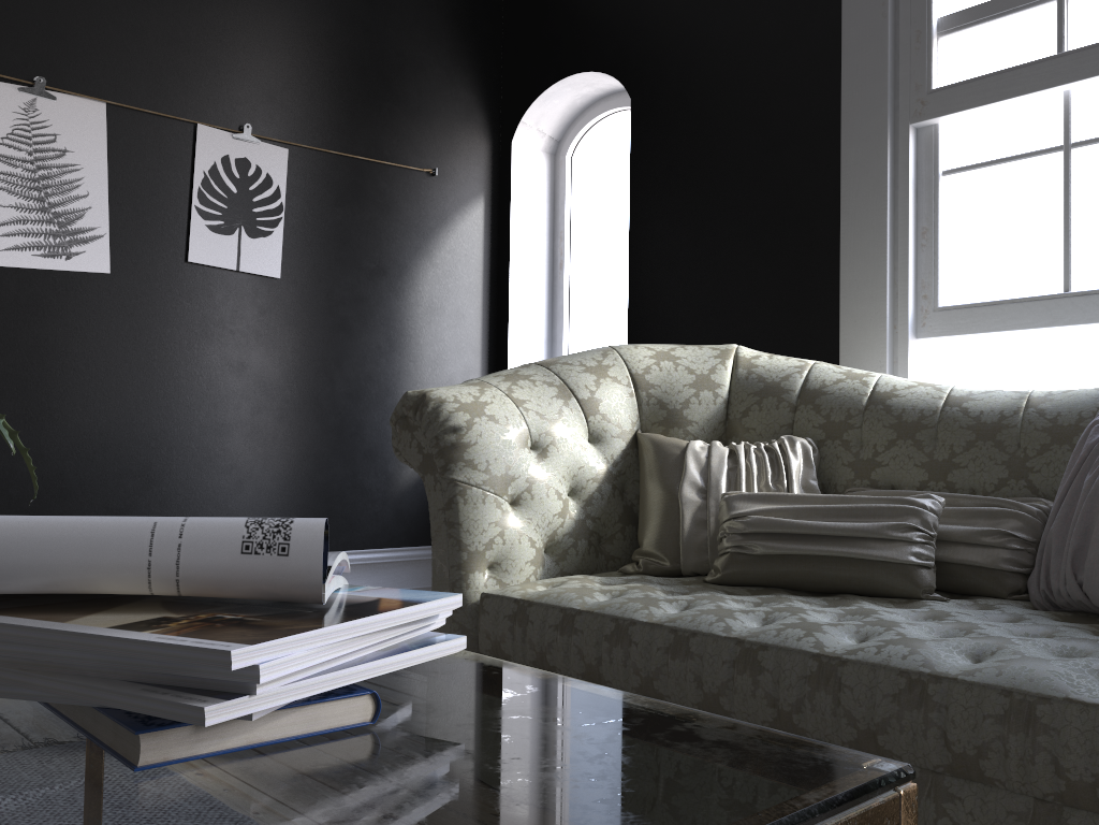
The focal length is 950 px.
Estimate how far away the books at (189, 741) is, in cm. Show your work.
Edge pixels: (66, 722), (379, 703)
True size: about 22.3 cm
Size in pixels = sqrt((379 - 66)^2 + (722 - 703)^2) = 314 px
Depth = focal length * true size / size in pixels = 950 * 22.3 / 314 = 67.5 cm
